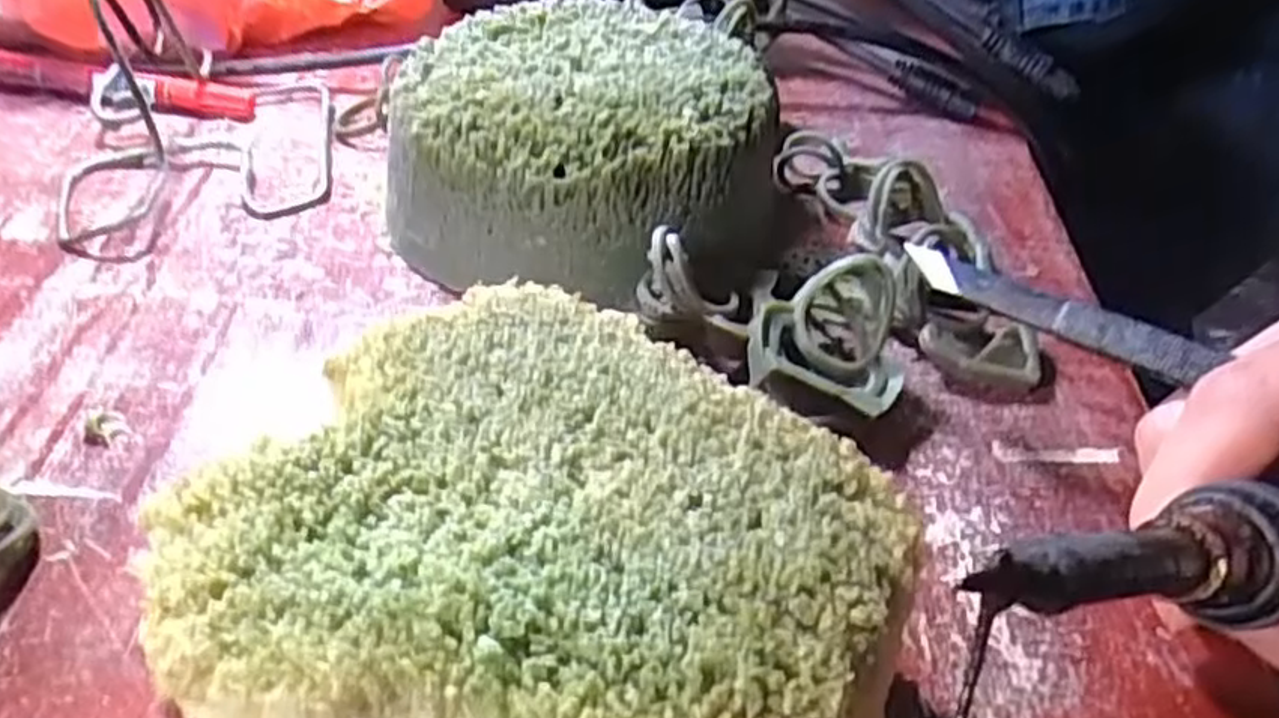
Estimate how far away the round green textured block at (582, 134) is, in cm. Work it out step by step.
Edges: (387, 141), (780, 141)
Actual size ≈ 10.9 cm
Size in pixels = 780 - 387 = 393 px
Focal length ≈ 950 px
Depth = focal length · actual size / size in pixels = 950 · 10.9 / 393 = 26.3 cm
